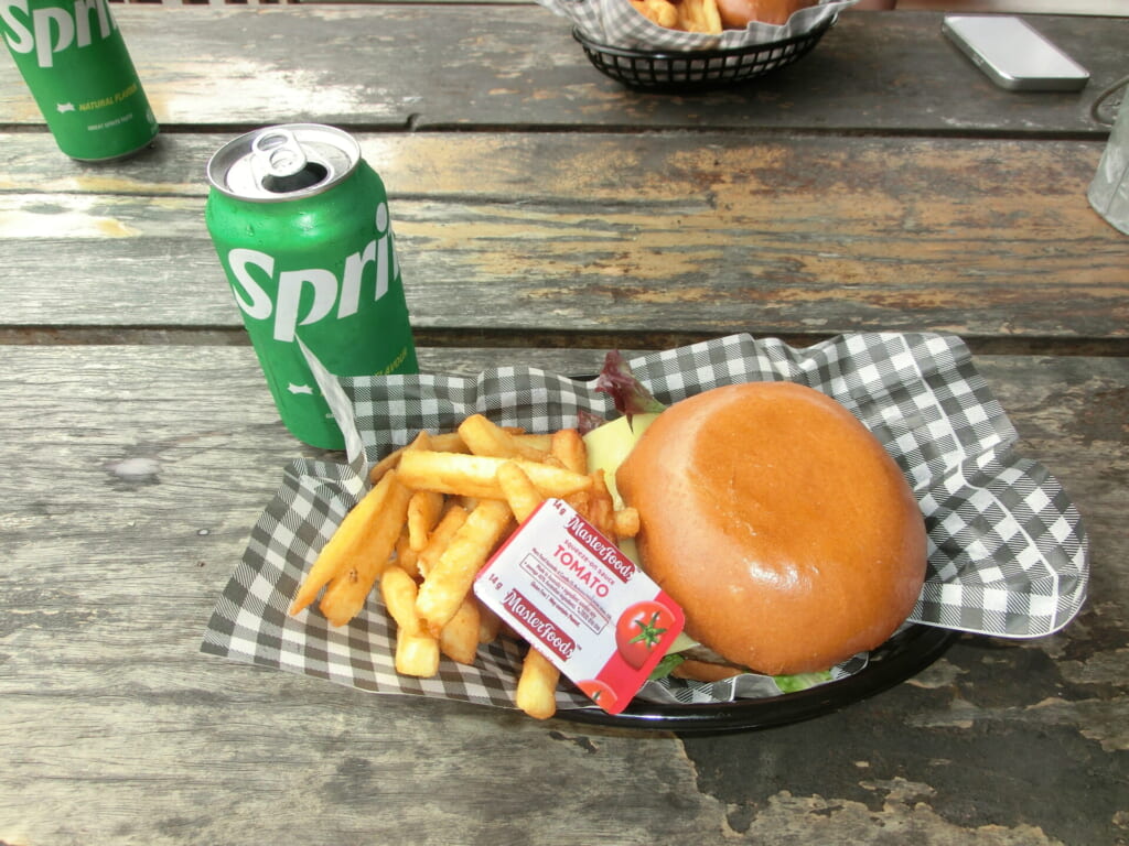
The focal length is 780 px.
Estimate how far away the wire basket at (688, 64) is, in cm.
65.0
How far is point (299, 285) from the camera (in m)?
0.29
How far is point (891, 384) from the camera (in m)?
0.24
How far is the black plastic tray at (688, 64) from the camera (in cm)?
65.0
